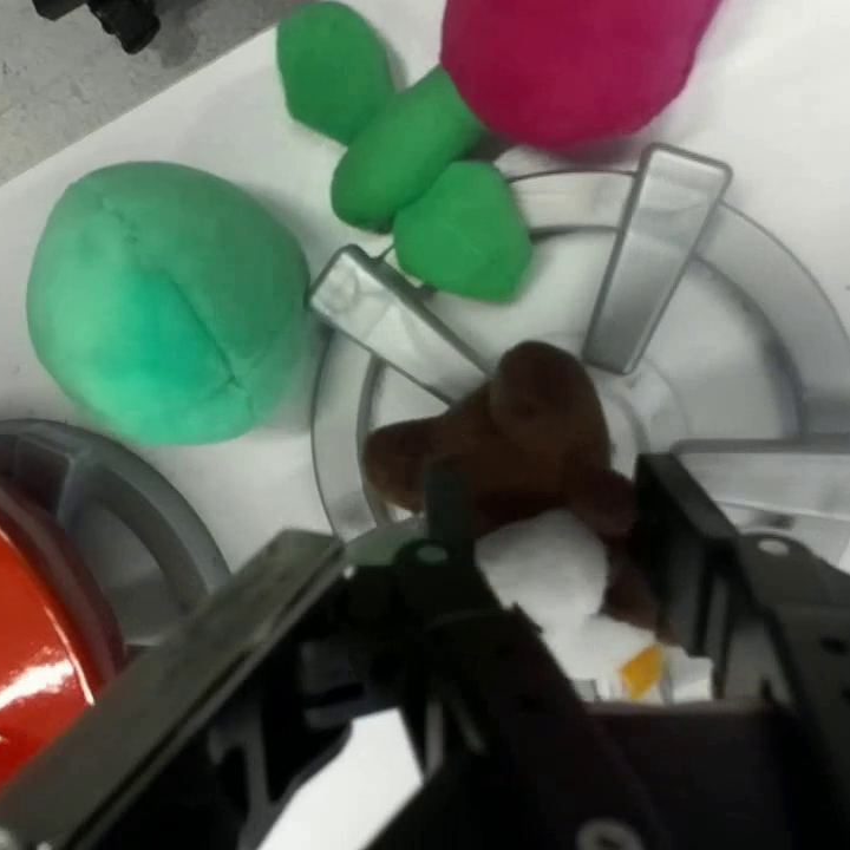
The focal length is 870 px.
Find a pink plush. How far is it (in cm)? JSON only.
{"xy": [564, 66], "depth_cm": 16.9}
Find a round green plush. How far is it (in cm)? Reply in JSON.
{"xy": [165, 285], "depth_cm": 17.8}
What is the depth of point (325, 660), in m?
0.116
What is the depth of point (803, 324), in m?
0.193
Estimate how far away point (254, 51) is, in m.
0.229
